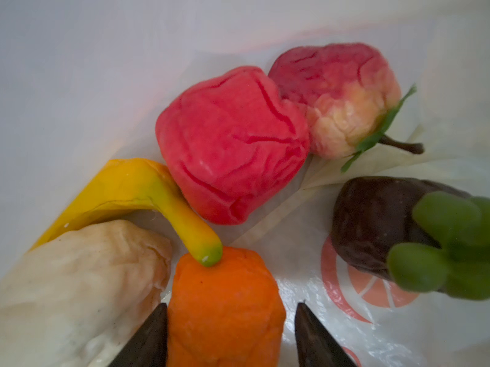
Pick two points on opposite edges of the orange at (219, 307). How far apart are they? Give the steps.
True span: about 4.7 cm
Endpoints: (168, 307), (284, 307)
Apparent span = 284 - 168 = 116 px
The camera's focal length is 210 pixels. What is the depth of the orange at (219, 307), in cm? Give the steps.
Distance = focal length * true span / apparent span = 210 * 4.7 / 116 = 8.5 cm
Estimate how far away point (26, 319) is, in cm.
8.2
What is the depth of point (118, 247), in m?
0.106
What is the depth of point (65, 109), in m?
0.158
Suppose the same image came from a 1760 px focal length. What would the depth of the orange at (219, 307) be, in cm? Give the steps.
Distance = focal length * true span / apparent span = 1760 * 4.7 / 116 = 71.3 cm
